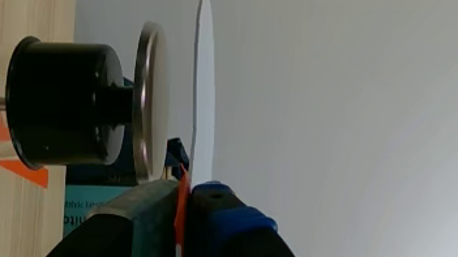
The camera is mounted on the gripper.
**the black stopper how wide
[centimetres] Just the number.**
3.4

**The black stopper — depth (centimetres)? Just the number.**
13.9

